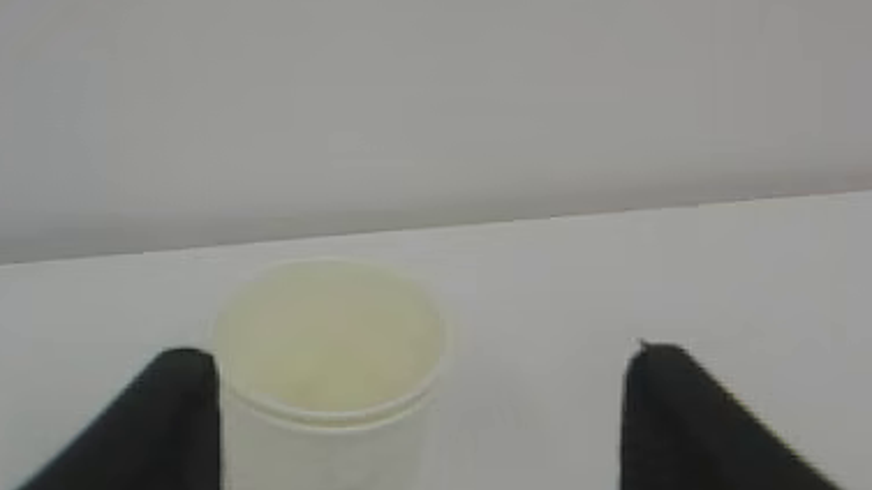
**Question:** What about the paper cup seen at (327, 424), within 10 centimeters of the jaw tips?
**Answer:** No

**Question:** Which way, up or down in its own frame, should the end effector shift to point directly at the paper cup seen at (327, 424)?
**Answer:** Down

